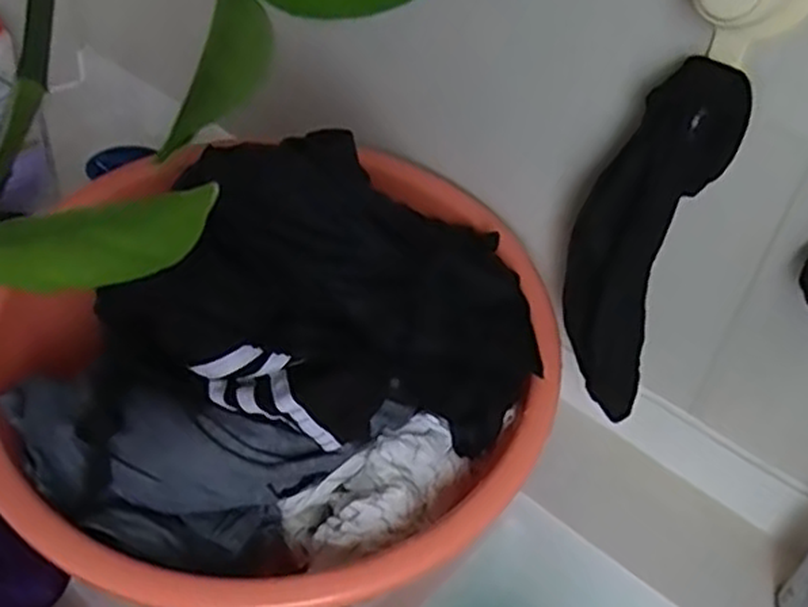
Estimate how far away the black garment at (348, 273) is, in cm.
47.4
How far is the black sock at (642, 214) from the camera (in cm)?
47.6
